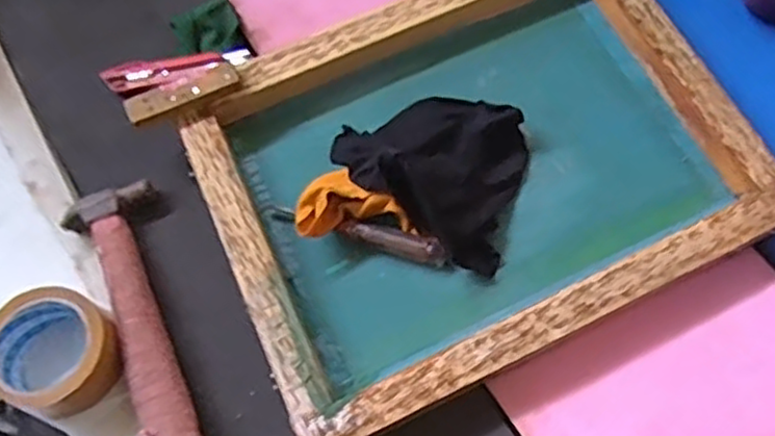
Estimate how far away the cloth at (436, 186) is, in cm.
67.2
